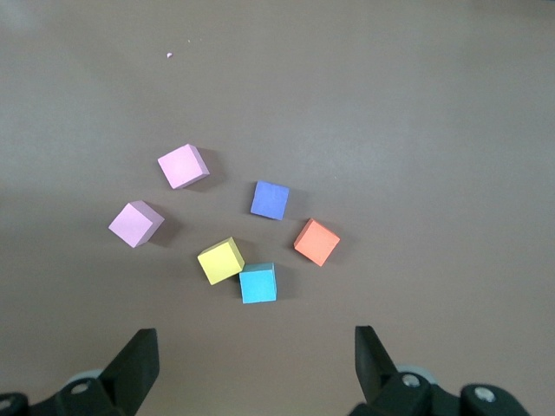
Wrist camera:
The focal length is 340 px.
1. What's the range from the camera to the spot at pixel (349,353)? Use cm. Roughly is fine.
68 centimetres.
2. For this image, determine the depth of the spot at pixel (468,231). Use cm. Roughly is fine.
Looks like 66 centimetres.
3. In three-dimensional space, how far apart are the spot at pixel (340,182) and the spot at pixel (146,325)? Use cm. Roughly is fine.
Straight line: 49 centimetres.
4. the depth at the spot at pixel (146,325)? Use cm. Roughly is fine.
It's 68 centimetres away.
